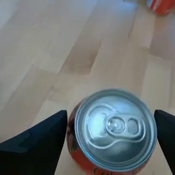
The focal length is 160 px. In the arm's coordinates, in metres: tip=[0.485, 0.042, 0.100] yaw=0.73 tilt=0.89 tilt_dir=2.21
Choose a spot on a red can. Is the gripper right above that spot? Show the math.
Red can: at (113, 127)
Going straight down, the gripper lands at: (108, 116)
Error right in the image ≈ 0.001 m
Error up in the image ≈ -0.011 m
Image right, in the arm's axes = (cos(yaw), sin(yaw)) = (cos(0.73), sin(0.73)) = (0.745, 0.667)
Image up, in the arm's axes = (-sin(yaw), cos(yaw)) = (-0.667, 0.745)
Move = error right · image right + error up · image up = 0.001 · (0.745, 0.667) + (-0.011) · (-0.667, 0.745) = (0.008, -0.008) m
Goal = tip + move = (0.485, 0.042) + (0.008, -0.008) = (0.493, 0.034) m
Distance to move = √(0.008² + (-0.008)²) = 0.011 m
Lined up (within 0.02 m)? 0.011 < 0.02, so yes
